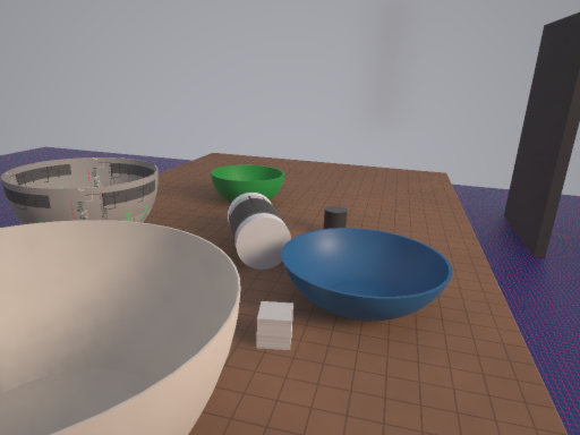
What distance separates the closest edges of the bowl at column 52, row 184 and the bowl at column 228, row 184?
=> roughly 12 centimetres
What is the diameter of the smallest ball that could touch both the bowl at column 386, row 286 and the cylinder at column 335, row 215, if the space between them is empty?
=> roughly 9 centimetres
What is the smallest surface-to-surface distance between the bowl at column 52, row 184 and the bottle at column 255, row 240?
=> roughly 9 centimetres
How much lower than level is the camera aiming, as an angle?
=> roughly 19 deg
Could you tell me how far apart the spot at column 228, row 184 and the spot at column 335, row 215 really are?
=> roughly 18 centimetres
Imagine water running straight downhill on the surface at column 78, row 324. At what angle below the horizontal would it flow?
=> roughly 59 deg
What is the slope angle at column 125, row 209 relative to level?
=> roughly 76 deg
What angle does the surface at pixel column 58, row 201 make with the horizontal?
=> roughly 85 deg
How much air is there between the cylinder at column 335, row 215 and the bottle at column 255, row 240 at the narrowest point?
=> roughly 7 centimetres
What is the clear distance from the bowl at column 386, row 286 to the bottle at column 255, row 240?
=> roughly 2 centimetres
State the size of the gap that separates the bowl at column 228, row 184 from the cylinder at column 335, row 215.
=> roughly 11 centimetres
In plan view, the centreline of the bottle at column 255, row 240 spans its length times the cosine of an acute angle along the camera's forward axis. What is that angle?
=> roughly 14 deg
